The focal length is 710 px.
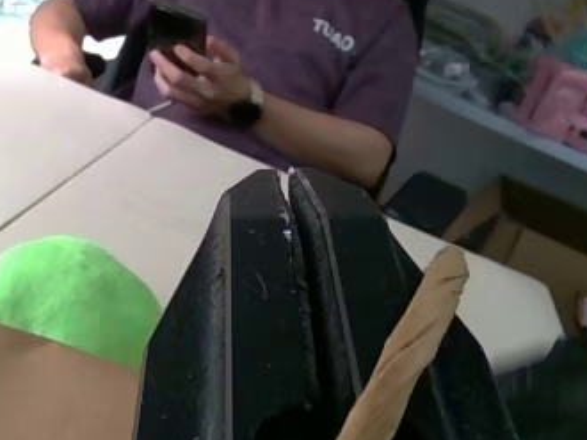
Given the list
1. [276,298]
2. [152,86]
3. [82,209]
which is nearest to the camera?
[276,298]

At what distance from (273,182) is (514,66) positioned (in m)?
1.638

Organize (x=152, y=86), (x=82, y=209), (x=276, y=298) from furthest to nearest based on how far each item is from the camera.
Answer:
1. (x=152, y=86)
2. (x=82, y=209)
3. (x=276, y=298)

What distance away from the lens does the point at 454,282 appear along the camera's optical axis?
2.71 inches

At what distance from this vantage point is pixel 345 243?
0.242 feet

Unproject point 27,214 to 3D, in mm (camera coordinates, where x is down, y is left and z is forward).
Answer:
(-3, 169, 432)

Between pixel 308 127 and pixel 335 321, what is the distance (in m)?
0.942

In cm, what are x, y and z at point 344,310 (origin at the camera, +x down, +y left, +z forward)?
(0.8, -0.4, 6.6)

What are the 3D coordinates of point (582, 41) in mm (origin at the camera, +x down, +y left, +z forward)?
(-371, -594, 1486)

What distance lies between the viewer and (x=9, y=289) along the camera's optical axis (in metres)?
0.302

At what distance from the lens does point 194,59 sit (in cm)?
88.3

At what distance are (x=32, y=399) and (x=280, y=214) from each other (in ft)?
0.648

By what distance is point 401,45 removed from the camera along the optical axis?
3.495ft

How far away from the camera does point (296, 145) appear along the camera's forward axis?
998 mm

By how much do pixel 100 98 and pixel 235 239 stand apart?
629mm

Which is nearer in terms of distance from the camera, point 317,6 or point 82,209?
point 82,209

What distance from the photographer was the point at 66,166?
511mm

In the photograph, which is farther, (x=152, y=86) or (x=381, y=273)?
(x=152, y=86)

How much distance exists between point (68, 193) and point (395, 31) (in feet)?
2.354

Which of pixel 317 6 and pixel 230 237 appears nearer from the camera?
pixel 230 237

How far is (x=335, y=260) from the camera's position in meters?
0.071

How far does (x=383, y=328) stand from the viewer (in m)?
0.065

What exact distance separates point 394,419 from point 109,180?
486mm
